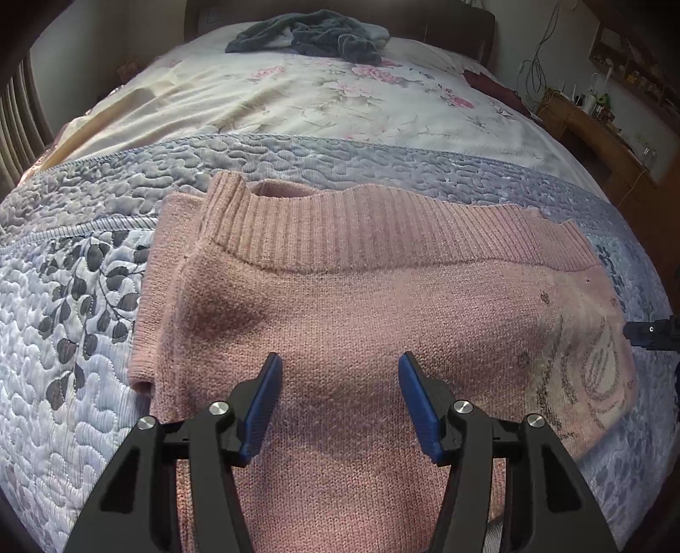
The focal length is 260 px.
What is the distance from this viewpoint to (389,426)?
125mm

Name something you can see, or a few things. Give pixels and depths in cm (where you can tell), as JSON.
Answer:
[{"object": "quilted bed", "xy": [76, 332]}, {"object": "pink sweater", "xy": [361, 306], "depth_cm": 15.4}]

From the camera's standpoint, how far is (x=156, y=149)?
0.235m

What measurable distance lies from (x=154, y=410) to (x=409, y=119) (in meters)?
0.536

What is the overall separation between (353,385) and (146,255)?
184mm

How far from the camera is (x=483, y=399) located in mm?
132

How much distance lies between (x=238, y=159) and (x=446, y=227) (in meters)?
0.230

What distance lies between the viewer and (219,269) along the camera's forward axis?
0.132m

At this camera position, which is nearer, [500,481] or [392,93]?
[500,481]

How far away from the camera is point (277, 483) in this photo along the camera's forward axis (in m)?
0.102

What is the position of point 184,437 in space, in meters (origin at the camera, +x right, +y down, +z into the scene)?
(-0.050, 0.048, 0.063)

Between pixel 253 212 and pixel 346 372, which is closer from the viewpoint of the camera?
pixel 346 372

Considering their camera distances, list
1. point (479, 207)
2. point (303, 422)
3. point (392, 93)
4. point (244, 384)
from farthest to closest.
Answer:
point (392, 93) > point (479, 207) > point (303, 422) > point (244, 384)

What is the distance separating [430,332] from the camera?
0.147 meters

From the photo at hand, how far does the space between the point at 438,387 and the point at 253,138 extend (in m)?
0.329

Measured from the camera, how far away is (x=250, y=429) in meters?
0.071

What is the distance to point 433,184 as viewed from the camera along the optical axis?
29.7cm

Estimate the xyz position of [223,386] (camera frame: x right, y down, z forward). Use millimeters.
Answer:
(-57, 47, 112)
